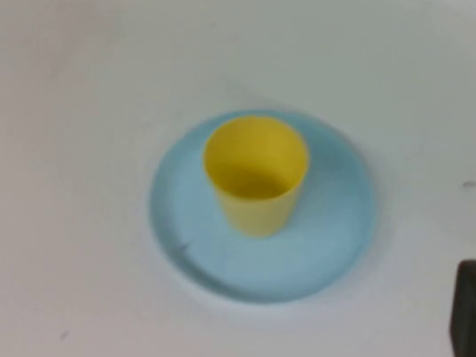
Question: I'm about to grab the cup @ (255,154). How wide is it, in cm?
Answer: Just about 7.6 cm.

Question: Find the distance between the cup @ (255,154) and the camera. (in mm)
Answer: That's 439 mm.

